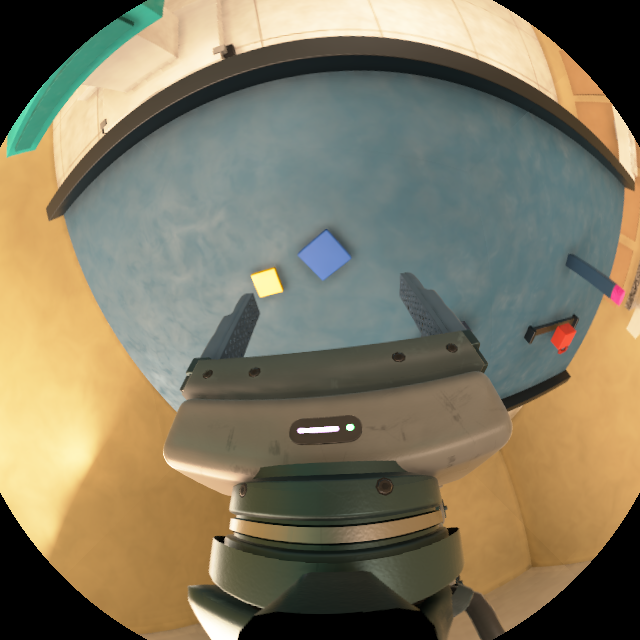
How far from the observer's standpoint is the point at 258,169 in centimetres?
19.4

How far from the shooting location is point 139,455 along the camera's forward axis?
1376 mm

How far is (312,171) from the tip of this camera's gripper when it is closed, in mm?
145

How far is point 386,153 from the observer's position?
0.183 metres

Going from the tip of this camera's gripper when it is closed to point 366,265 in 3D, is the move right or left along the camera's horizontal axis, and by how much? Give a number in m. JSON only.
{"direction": "right", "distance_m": 0.052}

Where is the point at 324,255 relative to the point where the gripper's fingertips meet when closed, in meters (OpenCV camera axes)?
(0.000, -0.054, 0.083)

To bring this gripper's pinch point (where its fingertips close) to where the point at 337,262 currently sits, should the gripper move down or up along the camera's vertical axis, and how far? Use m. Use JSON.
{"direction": "up", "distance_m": 0.047}

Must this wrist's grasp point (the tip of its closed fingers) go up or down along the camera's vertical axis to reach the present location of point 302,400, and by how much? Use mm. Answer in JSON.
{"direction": "down", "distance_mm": 44}

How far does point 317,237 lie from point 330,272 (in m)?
0.046

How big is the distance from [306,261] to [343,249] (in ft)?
0.148

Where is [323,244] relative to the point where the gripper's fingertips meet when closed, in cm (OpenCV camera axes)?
(-0.1, -6.5, 7.5)

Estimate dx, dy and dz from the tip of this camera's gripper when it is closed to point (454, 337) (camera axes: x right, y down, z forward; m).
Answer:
(0.045, 0.027, -0.091)

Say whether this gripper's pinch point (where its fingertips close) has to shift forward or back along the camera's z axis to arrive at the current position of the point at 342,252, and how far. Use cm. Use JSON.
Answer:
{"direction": "forward", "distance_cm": 8.0}

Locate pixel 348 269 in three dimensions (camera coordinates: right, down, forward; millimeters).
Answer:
(35, -63, 266)

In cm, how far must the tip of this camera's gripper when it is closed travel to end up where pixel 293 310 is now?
14.4

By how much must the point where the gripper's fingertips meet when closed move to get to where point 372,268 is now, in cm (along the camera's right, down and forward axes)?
(6.0, -4.5, 10.2)

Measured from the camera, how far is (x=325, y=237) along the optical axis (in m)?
0.233

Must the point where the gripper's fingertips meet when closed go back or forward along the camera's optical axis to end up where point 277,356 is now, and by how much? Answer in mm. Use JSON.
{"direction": "back", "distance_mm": 83}

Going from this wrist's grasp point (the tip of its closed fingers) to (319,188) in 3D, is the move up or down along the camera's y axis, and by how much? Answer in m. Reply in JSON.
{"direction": "up", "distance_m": 0.123}

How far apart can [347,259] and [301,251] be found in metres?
0.054
